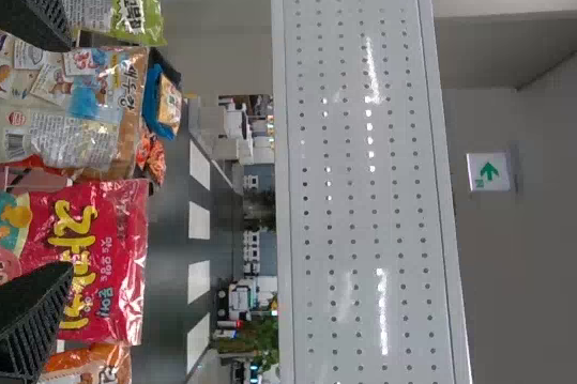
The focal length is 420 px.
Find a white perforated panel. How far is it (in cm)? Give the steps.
Position in the image: (363, 167)
Opposite edges: (275, 172), (449, 166)
Apparent size = √((449 − 275)² + (172 − 166)²) = 174 px
Physical size ≈ 18.8 cm
Distance from the camera = focal length × physical size ÷ apparent size = 420 × 18.8 ÷ 174 = 45.4 cm
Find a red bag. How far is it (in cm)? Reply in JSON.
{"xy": [95, 252], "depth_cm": 42.6}
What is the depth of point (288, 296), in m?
0.44
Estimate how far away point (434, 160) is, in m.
0.46
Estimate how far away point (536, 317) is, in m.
2.02
